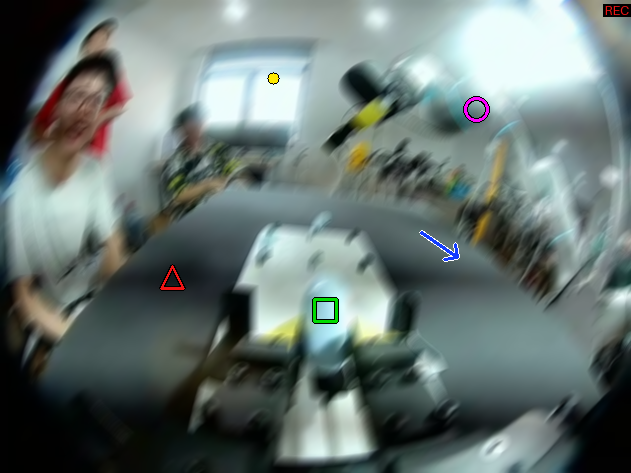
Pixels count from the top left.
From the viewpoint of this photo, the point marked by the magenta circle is two hundred sixty millimetres away.
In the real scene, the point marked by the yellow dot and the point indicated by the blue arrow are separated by two thousand nine hundred thirty-two millimetres, point to point.
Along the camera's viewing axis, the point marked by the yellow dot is two thousand fifty-one millimetres out.
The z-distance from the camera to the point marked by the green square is ninety-one millimetres.
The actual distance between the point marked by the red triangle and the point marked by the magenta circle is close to five hundred fifty-seven millimetres.
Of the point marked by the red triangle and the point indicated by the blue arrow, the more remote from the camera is the point indicated by the blue arrow.
